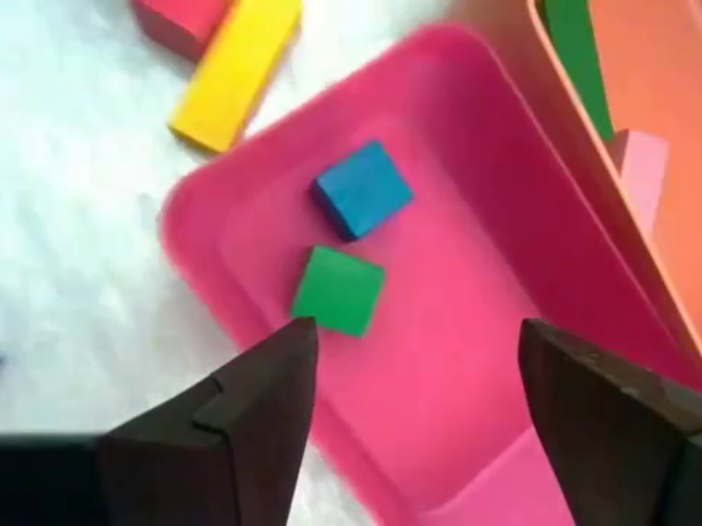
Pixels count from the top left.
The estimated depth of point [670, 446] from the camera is 5.9 cm.
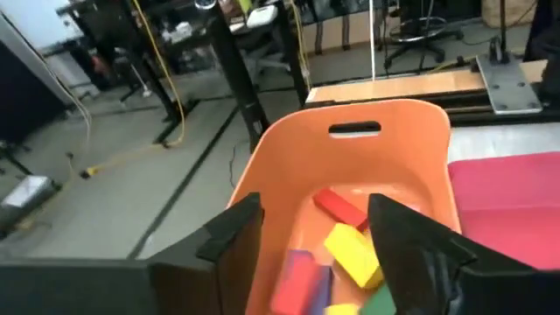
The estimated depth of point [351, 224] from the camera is 32.0 cm.
